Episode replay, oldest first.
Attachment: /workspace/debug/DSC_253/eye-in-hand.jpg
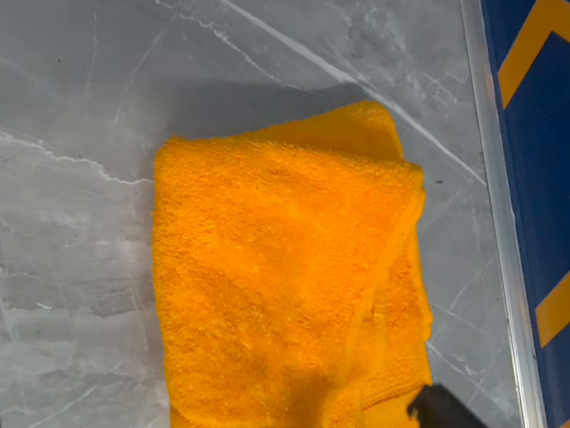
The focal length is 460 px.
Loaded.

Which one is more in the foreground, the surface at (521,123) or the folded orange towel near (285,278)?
the folded orange towel near (285,278)
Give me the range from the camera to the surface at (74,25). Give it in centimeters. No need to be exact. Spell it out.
twenty centimetres
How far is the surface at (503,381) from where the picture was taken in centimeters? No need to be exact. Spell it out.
thirty-two centimetres
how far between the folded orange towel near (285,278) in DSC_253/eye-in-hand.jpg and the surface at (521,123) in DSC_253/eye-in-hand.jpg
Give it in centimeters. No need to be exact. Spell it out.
twenty-four centimetres
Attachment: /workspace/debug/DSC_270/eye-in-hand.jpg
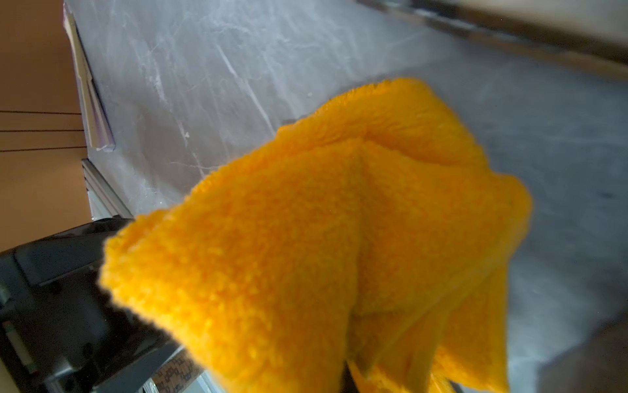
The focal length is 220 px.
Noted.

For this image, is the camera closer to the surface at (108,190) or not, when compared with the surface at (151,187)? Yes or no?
no
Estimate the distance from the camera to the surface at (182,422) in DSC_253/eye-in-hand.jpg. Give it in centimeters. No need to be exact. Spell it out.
nineteen centimetres
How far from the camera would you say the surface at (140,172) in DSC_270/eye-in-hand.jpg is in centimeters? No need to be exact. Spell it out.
thirty-three centimetres
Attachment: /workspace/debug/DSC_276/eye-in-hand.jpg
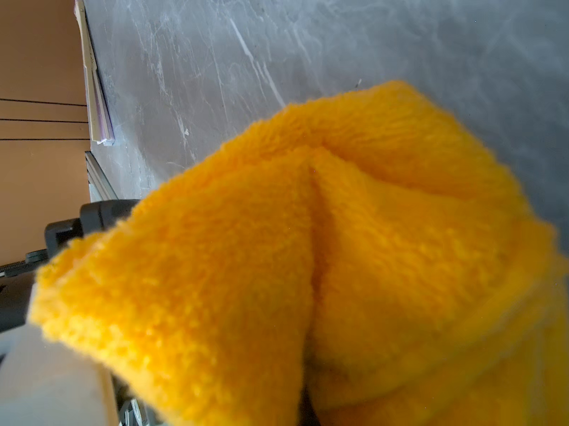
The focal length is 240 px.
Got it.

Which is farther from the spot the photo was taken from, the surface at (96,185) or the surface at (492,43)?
the surface at (96,185)
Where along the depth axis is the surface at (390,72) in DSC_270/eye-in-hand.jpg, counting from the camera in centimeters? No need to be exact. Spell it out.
eleven centimetres
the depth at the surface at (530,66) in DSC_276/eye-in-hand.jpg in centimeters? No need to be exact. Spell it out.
seven centimetres
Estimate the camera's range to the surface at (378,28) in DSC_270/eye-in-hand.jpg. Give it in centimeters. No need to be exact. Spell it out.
eleven centimetres
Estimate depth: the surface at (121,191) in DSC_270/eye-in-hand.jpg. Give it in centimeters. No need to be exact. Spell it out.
forty centimetres
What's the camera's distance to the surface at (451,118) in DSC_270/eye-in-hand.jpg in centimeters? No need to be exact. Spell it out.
nine centimetres
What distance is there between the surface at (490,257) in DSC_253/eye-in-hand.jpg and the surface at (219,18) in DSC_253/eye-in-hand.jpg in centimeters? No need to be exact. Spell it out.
twenty-one centimetres
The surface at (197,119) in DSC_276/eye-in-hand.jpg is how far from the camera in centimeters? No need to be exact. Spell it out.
nineteen centimetres
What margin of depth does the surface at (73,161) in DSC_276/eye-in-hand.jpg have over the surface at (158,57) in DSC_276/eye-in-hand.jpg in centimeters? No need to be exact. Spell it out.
thirty-one centimetres
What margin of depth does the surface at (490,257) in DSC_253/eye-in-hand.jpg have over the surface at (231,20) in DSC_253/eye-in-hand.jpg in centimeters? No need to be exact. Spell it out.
eight centimetres
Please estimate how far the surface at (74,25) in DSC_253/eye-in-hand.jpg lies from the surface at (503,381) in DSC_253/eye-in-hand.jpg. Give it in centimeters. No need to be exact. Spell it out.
thirty-one centimetres
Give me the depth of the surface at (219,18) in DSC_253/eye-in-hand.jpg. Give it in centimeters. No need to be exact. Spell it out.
twenty-three centimetres
